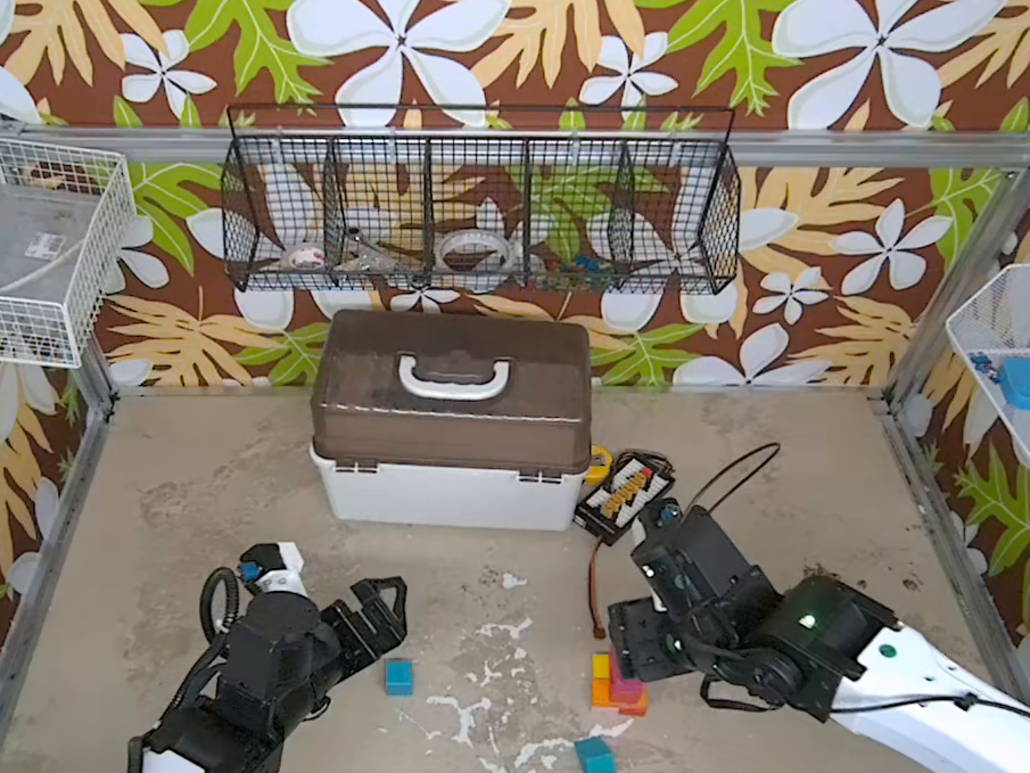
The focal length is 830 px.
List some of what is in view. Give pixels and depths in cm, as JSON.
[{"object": "red black cable", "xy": [596, 547], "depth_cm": 105.0}, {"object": "teal rectangular block", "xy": [598, 763], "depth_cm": 87.7}, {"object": "black wire basket", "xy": [334, 196], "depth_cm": 98.0}, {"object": "white box with brown lid", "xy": [417, 418], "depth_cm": 90.8}]
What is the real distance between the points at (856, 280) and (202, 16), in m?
0.866
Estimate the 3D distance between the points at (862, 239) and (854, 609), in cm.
70.3
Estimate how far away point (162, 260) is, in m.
1.090
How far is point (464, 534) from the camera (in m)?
1.071
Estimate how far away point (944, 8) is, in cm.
84.9
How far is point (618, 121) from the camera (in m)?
0.940
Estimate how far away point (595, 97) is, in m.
0.921
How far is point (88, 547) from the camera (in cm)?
108.2
